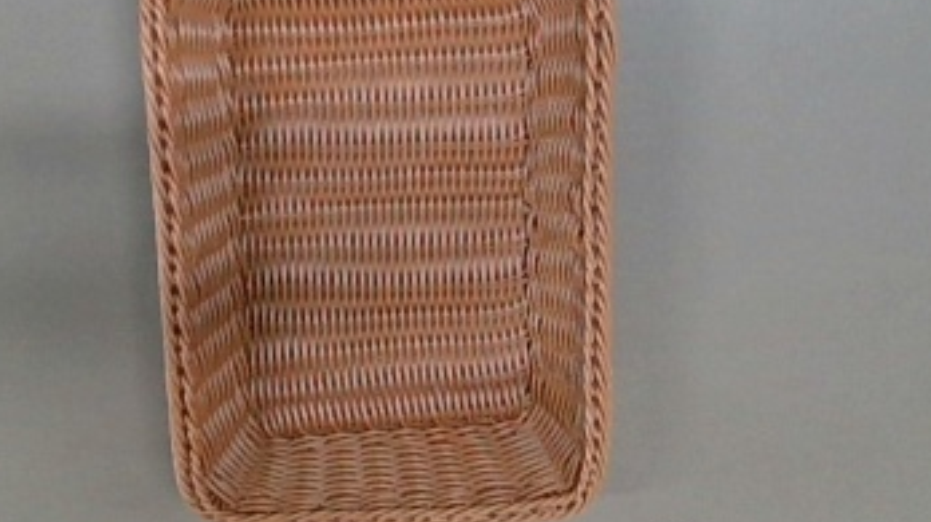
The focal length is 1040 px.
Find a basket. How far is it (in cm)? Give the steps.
Location: (378, 220)
Edges: (158, 229), (610, 216)
Span in the image = √((610 − 158)² + (229 − 216)²) = 452 px
True span ≈ 24.6 cm
Distance from the camera = focal length × true span ÷ span in the image = 1040 × 24.6 ÷ 452 = 56.6 cm
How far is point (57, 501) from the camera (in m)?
0.652
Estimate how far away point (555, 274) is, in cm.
60.1
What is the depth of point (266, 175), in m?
0.613
